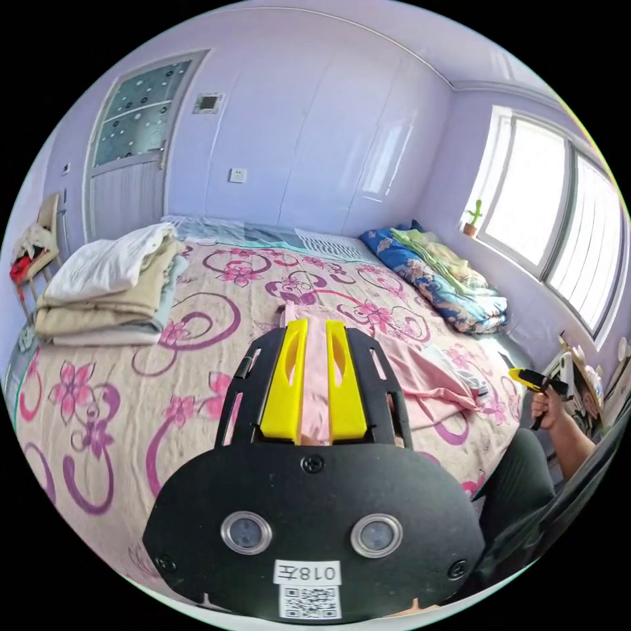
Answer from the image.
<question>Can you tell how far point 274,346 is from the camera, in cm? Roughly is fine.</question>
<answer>Approximately 10 cm.</answer>
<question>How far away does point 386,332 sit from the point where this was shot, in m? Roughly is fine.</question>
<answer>Depth: 0.59 m.</answer>
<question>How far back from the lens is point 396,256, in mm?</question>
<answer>The depth is 1197 mm.</answer>
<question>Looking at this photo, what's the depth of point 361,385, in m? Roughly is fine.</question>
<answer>Estimated at 0.08 m.</answer>
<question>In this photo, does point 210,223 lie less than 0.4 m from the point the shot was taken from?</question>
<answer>nope</answer>
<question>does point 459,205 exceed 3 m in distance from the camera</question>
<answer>nope</answer>
